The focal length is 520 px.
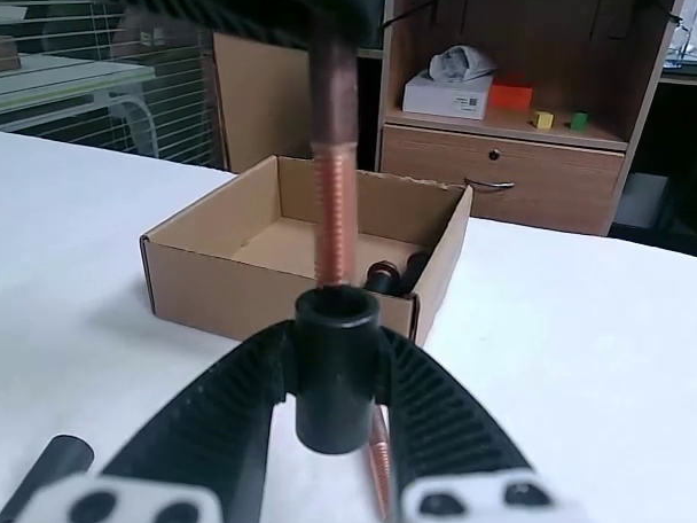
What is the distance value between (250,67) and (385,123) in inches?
14.36

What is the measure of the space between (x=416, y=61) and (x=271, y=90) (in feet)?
1.222

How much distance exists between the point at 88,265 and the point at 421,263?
0.726 ft

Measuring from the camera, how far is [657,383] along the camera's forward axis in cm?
26.9

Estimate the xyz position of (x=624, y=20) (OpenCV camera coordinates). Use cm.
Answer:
(60.1, -52.6, 112.4)

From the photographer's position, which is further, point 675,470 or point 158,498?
point 675,470

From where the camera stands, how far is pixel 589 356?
0.287 meters

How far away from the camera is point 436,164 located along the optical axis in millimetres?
1157

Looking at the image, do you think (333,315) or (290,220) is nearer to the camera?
(333,315)

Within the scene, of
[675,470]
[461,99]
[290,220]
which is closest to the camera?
[675,470]

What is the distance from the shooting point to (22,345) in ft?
0.898

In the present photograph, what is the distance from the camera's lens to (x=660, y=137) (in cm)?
160.3

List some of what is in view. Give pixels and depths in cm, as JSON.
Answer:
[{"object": "black sleeve", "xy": [336, 382], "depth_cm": 12.0}, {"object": "drawer cabinet", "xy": [502, 181], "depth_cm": 112.2}, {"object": "bolt", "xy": [333, 158], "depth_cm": 10.6}]

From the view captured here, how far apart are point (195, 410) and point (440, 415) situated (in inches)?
1.83

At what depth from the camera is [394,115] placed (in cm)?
115.2

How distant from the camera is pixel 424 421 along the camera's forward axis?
97 mm

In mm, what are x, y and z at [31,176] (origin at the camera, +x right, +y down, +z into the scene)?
(-298, -80, 490)

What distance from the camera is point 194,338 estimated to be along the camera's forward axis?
28.5cm
